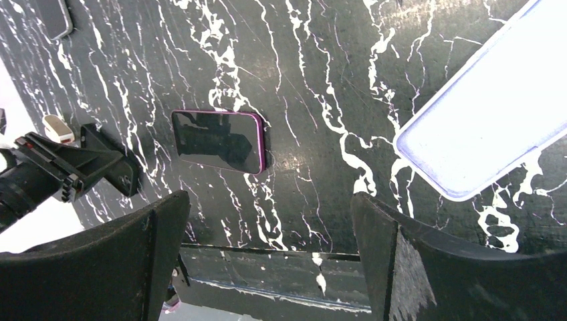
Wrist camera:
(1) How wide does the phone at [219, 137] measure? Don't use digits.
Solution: seven centimetres
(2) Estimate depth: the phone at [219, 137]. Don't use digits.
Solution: thirty-five centimetres
